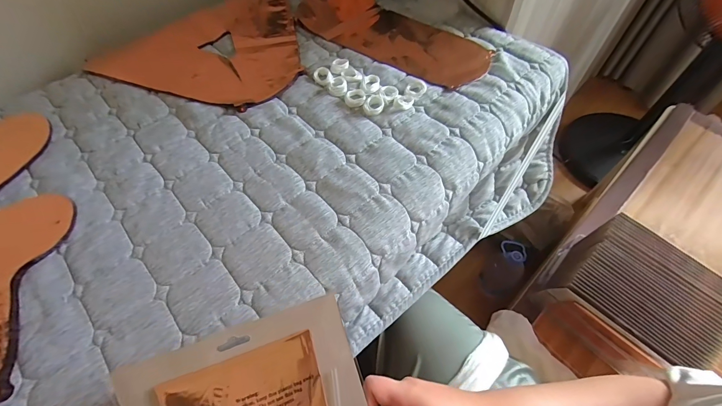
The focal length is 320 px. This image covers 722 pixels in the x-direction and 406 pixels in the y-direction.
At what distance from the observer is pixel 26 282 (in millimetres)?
348

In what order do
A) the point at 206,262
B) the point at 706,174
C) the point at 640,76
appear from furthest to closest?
the point at 640,76 > the point at 706,174 > the point at 206,262

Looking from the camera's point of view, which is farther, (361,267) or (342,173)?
(342,173)

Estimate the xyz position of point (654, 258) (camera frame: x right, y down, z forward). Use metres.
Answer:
(0.461, 0.088, 0.508)

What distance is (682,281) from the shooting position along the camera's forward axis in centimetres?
49.3

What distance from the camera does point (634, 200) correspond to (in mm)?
741

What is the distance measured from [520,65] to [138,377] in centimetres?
60.0

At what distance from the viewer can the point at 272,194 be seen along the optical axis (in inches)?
15.58

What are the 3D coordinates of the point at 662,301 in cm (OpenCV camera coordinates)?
(45.2, 14.8, 48.4)

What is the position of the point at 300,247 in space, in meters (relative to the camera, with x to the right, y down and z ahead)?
(-0.067, 0.049, 0.358)

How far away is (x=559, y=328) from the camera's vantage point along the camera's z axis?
605 mm

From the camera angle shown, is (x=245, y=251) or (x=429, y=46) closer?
(x=245, y=251)

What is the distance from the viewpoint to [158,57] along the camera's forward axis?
1.802ft

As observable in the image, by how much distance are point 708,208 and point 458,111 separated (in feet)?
2.319

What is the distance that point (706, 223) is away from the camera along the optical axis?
2.302 ft

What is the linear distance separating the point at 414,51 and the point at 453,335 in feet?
1.535

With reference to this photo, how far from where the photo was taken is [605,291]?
49.9 centimetres

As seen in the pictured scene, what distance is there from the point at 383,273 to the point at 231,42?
0.476 meters

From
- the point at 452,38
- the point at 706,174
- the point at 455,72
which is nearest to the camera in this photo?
the point at 455,72

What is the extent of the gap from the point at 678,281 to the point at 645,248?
62 millimetres

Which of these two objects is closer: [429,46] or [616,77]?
[429,46]

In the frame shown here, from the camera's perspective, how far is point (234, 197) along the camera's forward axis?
39.9 cm

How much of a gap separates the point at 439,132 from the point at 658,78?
4.981 feet
